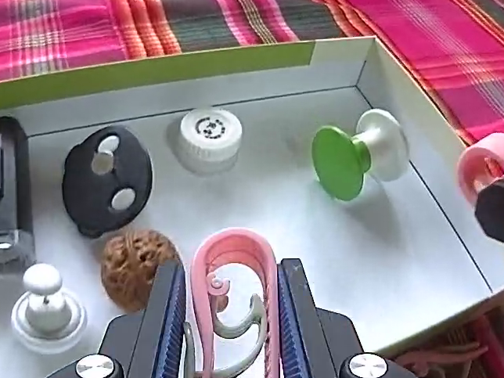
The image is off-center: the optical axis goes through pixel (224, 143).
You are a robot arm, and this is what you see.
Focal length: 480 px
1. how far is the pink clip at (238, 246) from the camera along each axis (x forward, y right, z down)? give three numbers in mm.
(118, 3, 24)
